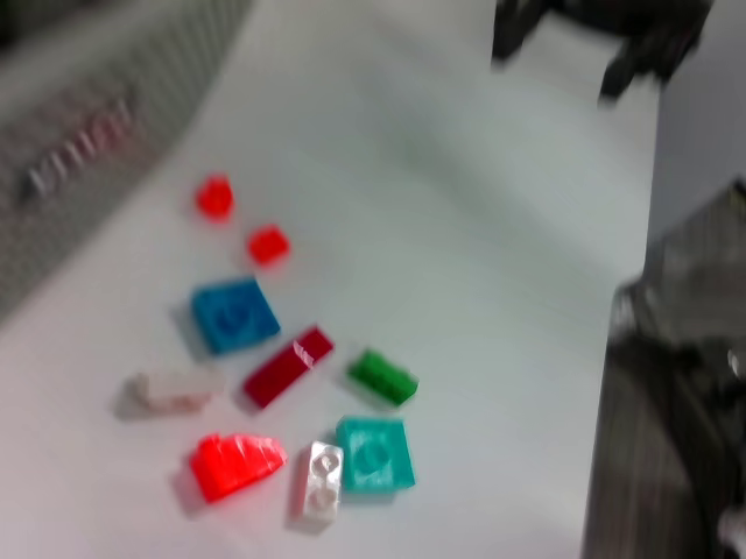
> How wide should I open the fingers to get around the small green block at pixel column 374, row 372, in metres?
Maybe 0.015m.
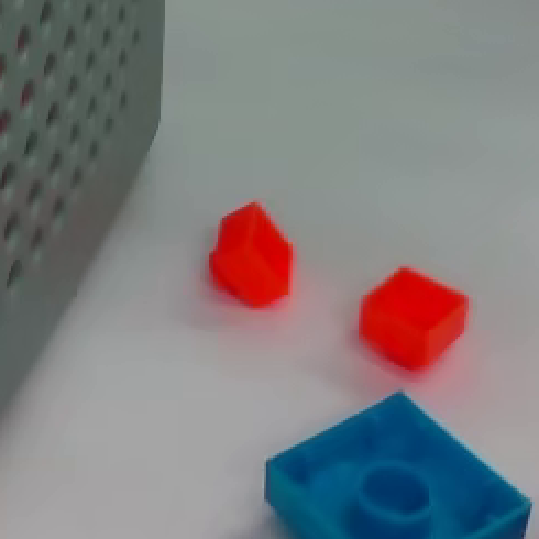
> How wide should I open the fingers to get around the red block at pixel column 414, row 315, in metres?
Maybe 0.018m.
